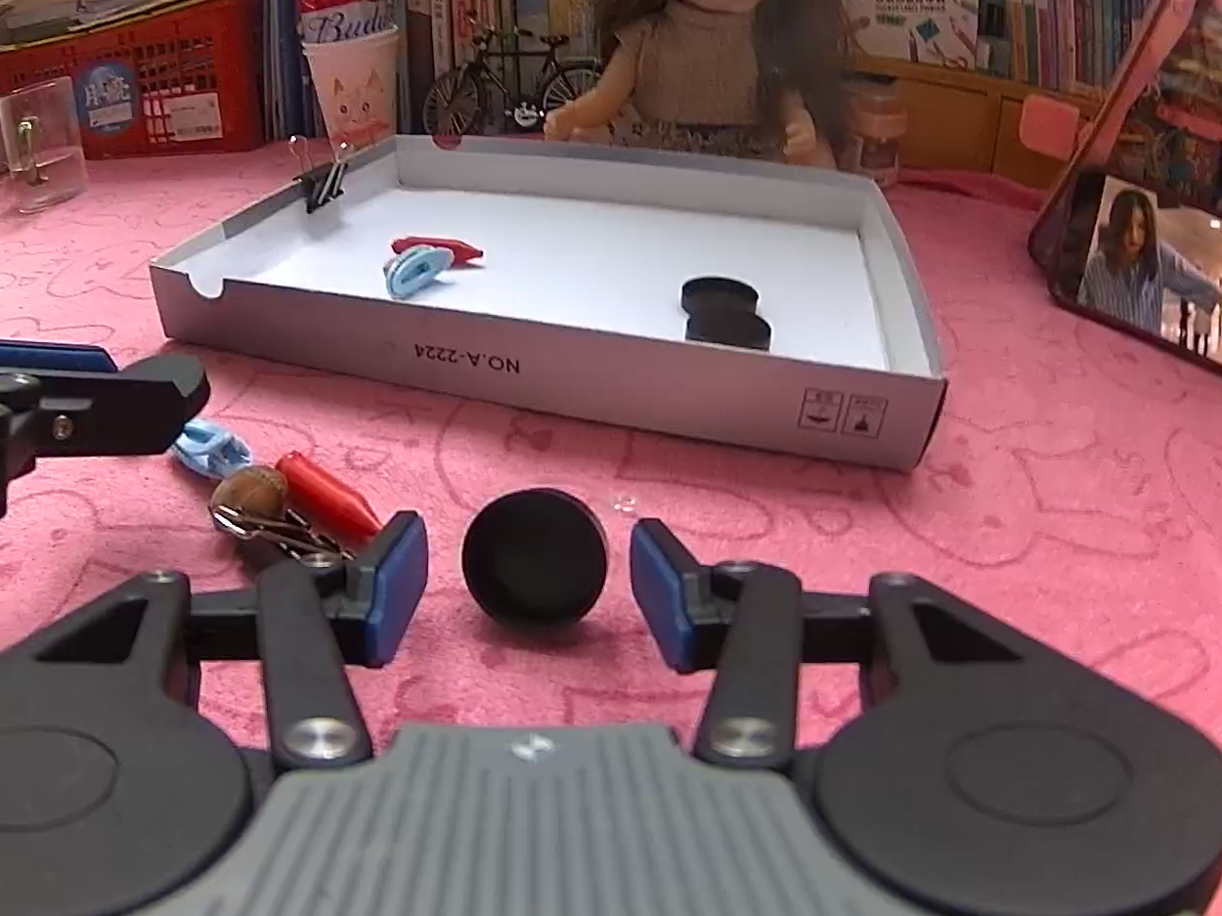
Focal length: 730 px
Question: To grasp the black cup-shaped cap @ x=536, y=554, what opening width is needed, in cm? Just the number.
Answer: 3.1

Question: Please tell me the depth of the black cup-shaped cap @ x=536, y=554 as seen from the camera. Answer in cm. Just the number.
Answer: 14.7

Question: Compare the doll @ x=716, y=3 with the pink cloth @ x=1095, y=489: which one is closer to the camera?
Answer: pink cloth

